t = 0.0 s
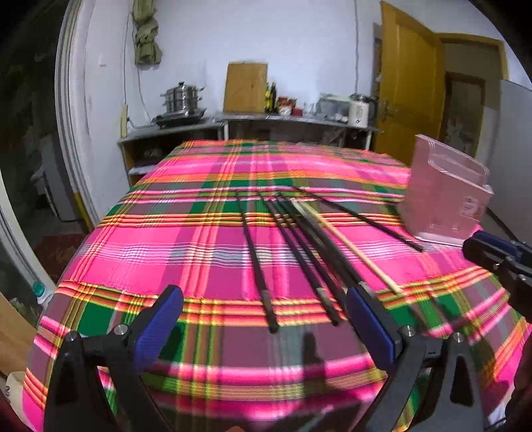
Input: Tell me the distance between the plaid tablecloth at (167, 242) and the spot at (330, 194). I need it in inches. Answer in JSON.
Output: {"value_in": 10.1}
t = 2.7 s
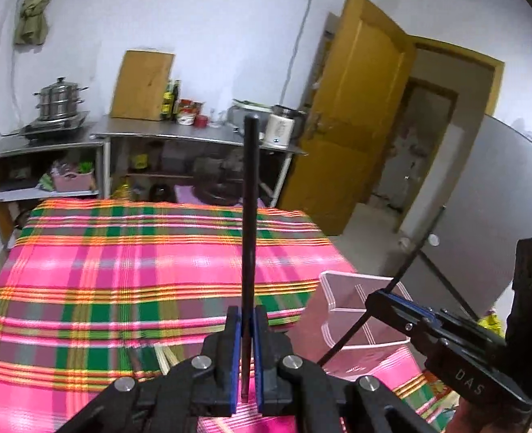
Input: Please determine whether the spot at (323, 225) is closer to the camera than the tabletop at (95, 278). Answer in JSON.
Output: {"value": false}
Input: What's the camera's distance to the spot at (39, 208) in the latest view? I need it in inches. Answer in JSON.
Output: {"value_in": 16.4}
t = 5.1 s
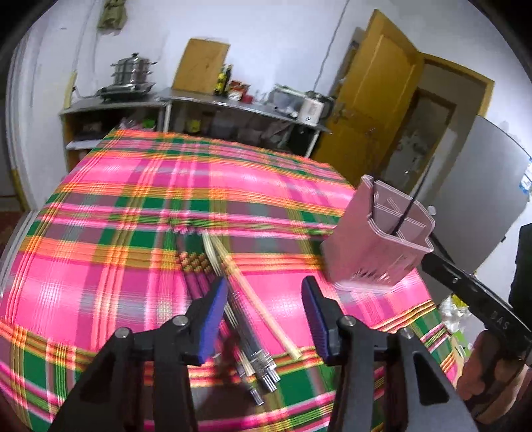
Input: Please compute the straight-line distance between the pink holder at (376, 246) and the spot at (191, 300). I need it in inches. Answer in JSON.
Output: {"value_in": 8.8}
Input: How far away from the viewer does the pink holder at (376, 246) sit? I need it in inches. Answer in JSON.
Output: {"value_in": 8.8}
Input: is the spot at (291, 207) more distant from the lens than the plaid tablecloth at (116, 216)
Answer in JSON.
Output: {"value": true}
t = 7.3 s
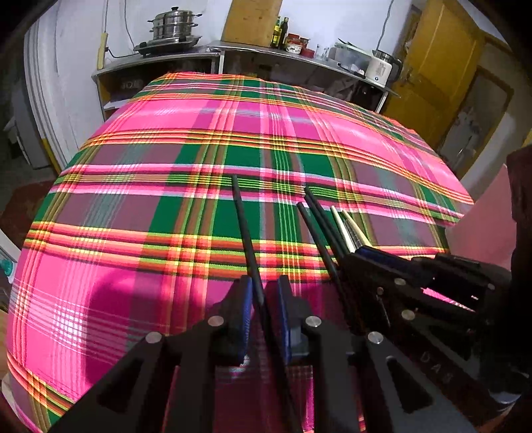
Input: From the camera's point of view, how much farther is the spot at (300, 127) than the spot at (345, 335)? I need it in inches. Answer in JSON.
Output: {"value_in": 7.0}
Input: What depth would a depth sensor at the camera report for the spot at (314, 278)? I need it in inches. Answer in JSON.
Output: {"value_in": 5.3}
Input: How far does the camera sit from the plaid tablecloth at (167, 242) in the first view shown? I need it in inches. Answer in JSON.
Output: {"value_in": 8.7}
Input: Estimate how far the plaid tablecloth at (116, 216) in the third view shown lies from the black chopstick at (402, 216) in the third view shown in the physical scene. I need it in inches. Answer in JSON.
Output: {"value_in": 16.5}
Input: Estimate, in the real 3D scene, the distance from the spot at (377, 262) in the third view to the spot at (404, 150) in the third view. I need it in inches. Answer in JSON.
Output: {"value_in": 151.6}
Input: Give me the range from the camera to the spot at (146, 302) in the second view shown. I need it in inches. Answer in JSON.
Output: {"value_in": 12.9}
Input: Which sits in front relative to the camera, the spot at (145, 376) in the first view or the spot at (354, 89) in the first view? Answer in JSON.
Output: {"value": "spot at (145, 376) in the first view"}
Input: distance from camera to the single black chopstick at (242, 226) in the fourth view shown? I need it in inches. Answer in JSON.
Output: {"value_in": 5.8}
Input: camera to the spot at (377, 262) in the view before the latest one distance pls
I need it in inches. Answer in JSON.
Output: {"value_in": 9.7}
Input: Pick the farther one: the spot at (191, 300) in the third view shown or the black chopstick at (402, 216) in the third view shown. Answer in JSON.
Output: {"value": "black chopstick at (402, 216) in the third view shown"}
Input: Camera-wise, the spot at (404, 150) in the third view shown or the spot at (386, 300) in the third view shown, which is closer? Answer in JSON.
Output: {"value": "spot at (386, 300) in the third view shown"}
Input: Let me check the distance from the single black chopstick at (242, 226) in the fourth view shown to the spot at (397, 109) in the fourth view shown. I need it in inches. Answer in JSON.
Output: {"value_in": 63.1}
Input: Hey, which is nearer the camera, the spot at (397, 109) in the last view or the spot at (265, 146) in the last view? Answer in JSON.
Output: {"value": "spot at (265, 146) in the last view"}
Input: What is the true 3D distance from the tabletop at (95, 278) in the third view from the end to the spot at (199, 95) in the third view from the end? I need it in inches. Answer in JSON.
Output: {"value_in": 55.8}
